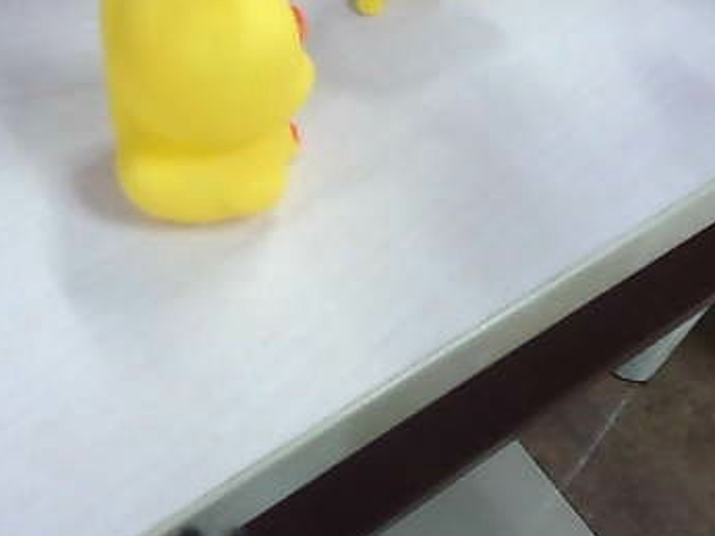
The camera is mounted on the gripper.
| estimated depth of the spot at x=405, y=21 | 0.226 metres |
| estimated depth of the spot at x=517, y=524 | 0.926 metres |
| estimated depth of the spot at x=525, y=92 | 0.216 metres |
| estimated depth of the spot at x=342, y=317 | 0.180 metres |
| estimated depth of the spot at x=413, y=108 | 0.211 metres |
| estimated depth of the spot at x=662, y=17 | 0.234 metres |
